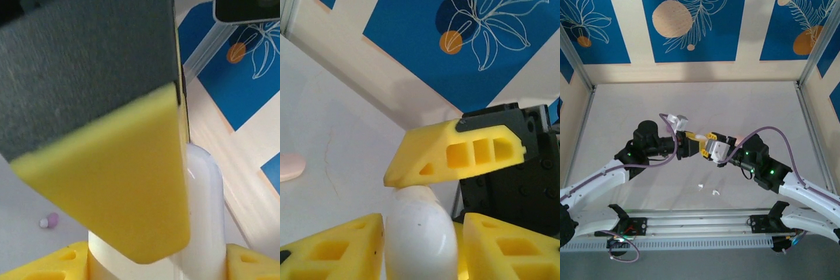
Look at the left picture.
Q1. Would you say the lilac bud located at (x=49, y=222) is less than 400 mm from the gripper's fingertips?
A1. yes

